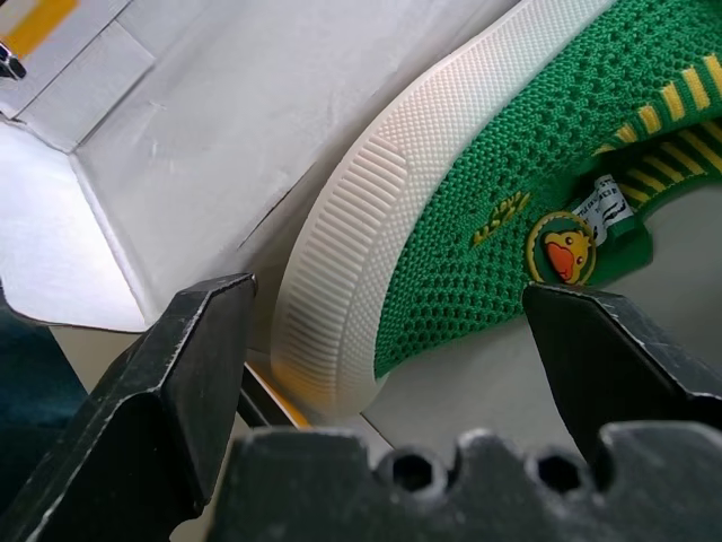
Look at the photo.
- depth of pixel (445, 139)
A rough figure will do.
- 4in.
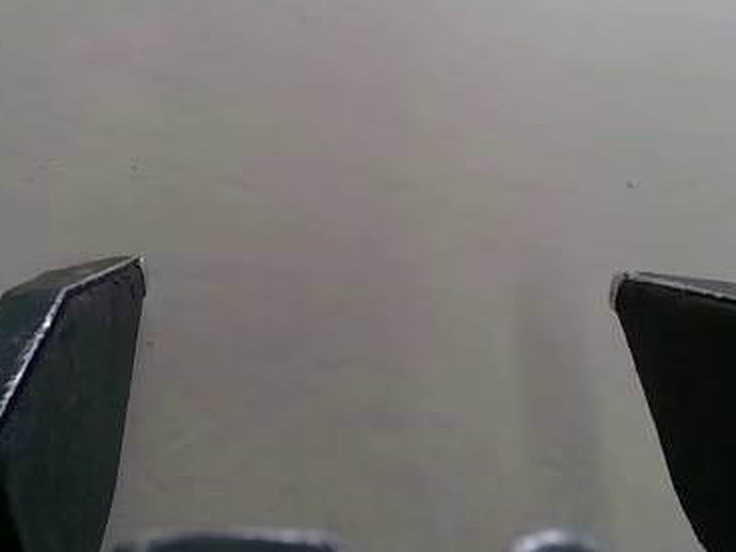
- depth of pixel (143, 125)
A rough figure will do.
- 5in.
